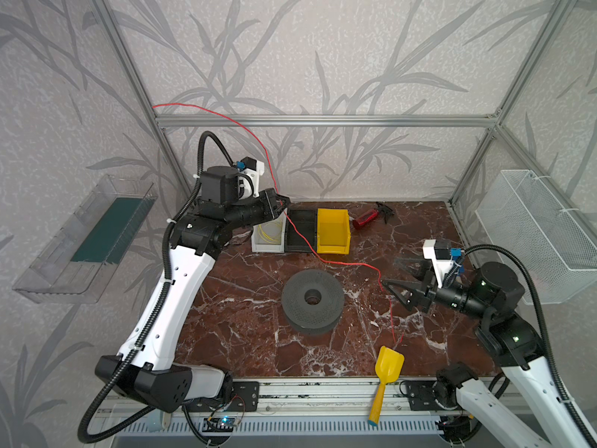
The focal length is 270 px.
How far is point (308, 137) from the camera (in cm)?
104.3
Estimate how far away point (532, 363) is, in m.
0.450
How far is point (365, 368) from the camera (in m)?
0.801
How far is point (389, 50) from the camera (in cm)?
82.0
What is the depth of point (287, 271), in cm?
100.4
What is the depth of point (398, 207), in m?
1.226
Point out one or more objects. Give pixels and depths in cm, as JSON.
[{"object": "grey cable spool", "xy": [300, 315], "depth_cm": 83.7}, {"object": "red black spray bottle", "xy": [363, 218], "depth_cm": 112.6}]
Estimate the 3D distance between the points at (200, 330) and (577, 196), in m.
1.130
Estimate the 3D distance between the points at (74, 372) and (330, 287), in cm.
69.3
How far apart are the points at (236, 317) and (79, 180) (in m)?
0.572
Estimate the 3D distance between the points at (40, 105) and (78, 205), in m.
0.224
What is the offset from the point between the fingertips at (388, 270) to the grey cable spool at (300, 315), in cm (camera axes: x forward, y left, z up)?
22.2, 20.8, -17.3
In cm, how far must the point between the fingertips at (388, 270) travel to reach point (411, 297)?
8.1
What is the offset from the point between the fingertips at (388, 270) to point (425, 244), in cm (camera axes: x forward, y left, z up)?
-8.1, -4.8, 6.5
